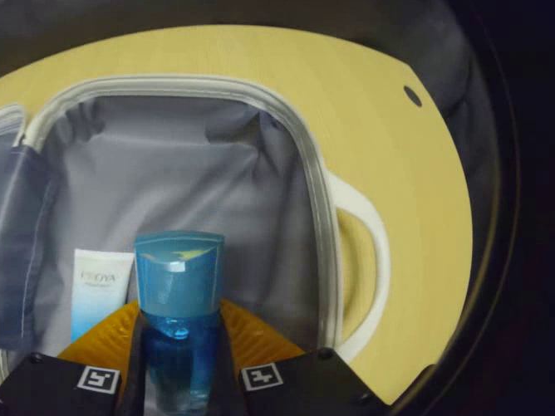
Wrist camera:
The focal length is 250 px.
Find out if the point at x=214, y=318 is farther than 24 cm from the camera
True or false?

false

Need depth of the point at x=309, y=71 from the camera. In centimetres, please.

Looks like 36.9 cm.

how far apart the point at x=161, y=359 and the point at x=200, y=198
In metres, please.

My estimate is 0.154 m.

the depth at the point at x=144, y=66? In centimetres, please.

The camera is 26.7 cm from the point at x=144, y=66.

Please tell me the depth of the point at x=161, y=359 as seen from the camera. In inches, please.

It's roughly 3.7 in from the lens.

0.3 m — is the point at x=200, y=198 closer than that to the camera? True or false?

true

